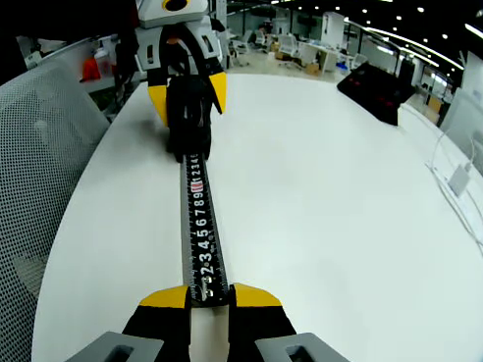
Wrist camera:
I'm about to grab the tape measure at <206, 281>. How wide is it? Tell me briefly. 2.7 cm
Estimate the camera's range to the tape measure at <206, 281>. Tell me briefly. Close to 12.4 cm.
